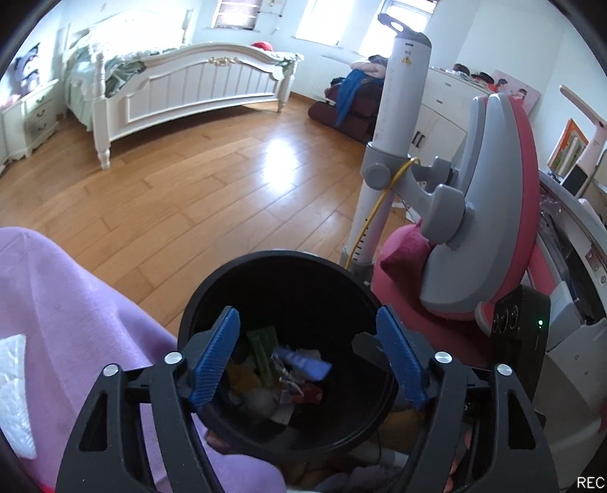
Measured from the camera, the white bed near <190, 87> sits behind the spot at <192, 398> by 107cm.
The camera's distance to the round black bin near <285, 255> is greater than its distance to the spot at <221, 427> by 16cm.
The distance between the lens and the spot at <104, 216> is 74cm.
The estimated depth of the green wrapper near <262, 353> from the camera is 44cm.
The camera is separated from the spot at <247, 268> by 30cm.
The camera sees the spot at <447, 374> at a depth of 7cm.
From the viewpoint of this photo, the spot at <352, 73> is 177cm away.
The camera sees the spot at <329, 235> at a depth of 106cm.
